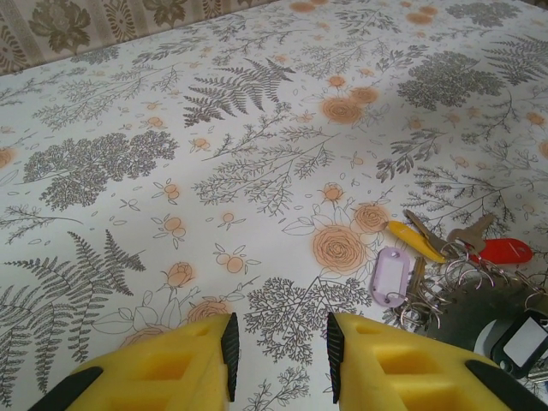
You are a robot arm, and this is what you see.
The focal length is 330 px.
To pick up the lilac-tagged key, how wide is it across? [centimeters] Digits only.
2.4

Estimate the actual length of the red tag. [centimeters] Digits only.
3.8

